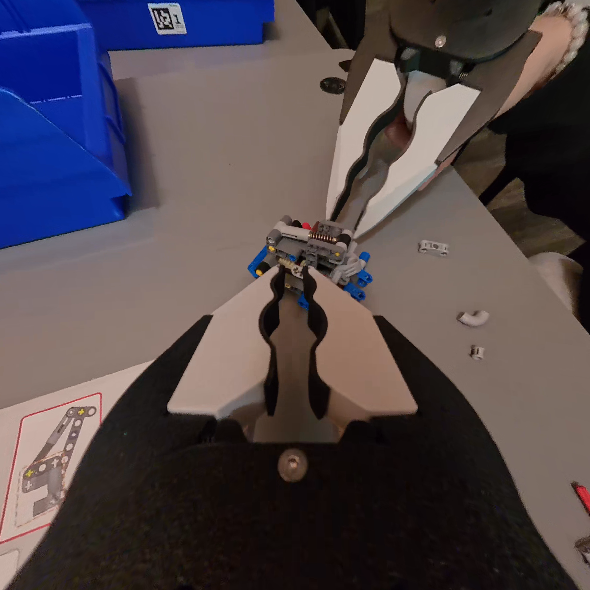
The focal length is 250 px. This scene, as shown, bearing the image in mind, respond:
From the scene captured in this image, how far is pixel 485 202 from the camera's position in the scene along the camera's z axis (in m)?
0.605

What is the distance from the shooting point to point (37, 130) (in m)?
0.131

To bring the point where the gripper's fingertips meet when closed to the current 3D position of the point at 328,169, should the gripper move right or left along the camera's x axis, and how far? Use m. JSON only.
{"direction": "right", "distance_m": 0.033}

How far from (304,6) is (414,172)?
78.9 centimetres

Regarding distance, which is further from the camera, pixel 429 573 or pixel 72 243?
pixel 72 243

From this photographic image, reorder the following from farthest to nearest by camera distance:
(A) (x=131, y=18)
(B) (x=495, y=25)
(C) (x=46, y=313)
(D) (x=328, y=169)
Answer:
(A) (x=131, y=18) > (D) (x=328, y=169) > (C) (x=46, y=313) > (B) (x=495, y=25)

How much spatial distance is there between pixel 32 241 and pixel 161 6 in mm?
370

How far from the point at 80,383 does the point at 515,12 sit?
12.69 inches

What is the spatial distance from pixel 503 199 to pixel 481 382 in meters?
1.527

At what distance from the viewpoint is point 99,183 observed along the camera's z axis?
172mm

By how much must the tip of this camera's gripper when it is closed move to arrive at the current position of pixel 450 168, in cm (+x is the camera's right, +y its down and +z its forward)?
(15.8, -11.5, 9.9)

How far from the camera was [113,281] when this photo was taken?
0.188m

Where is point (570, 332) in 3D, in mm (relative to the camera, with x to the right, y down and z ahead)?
(206, 28, 185)

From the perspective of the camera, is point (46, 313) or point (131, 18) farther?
point (131, 18)

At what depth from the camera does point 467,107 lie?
14.0 centimetres

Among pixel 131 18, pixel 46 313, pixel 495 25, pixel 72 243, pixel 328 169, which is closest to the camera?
pixel 495 25

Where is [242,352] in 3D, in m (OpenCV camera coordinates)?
(-0.017, 0.019, 0.081)

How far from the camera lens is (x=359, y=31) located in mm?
714

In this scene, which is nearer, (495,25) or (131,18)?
(495,25)

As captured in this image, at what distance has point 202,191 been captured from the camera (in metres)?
0.227

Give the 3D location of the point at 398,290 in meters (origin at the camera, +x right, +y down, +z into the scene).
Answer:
(0.081, -0.004, 0.195)

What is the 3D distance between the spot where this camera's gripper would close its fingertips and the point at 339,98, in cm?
26.2

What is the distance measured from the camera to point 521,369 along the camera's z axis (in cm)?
17.3

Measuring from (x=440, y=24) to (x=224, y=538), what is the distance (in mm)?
233

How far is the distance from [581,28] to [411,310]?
0.622 ft

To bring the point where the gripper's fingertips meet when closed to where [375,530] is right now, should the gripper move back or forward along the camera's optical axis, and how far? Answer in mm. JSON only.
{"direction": "back", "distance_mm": 111}

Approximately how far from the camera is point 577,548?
0.135 metres
